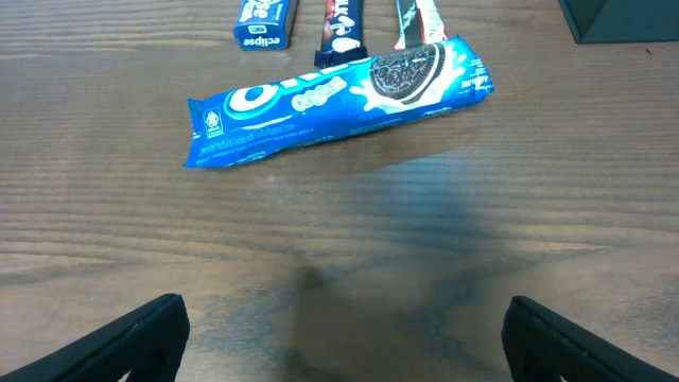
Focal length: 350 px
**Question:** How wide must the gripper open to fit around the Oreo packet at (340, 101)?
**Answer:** 41 mm

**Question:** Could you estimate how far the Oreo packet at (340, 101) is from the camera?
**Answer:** 192 mm

